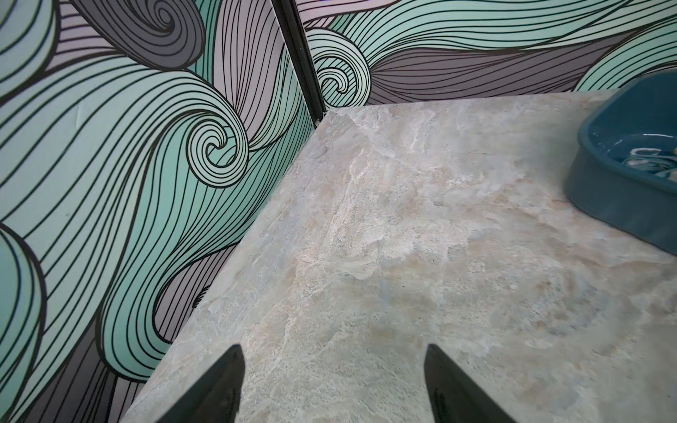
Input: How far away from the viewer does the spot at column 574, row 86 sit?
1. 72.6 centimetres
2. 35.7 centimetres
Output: 2
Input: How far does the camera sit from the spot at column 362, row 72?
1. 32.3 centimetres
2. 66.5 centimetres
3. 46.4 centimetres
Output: 3
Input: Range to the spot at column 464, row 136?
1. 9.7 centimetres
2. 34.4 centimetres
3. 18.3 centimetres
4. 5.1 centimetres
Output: 2
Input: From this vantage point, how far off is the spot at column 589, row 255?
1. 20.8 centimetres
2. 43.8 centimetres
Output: 1
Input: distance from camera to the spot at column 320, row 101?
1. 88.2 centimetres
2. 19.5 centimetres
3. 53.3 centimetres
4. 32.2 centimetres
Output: 3
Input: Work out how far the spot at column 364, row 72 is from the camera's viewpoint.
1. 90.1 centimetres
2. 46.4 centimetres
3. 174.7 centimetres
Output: 2
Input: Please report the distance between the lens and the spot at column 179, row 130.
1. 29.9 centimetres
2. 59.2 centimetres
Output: 1
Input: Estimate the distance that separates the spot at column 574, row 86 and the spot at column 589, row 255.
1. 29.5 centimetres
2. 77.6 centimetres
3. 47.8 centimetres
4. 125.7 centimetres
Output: 1
